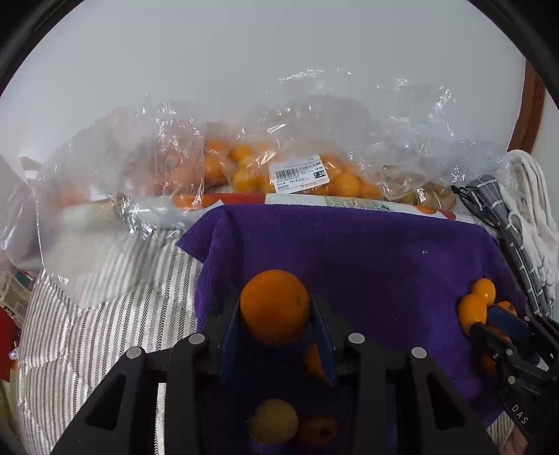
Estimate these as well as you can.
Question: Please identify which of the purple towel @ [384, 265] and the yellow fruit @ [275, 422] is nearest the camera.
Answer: The yellow fruit.

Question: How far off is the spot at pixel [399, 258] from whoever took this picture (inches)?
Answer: 7.0 inches.

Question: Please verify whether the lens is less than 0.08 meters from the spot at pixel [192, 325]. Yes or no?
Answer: No.

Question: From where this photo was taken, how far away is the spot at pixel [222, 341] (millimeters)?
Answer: 76 millimeters.

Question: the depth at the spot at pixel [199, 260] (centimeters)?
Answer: 15.2 centimeters.

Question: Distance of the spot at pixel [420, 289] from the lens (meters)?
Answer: 0.158 meters.

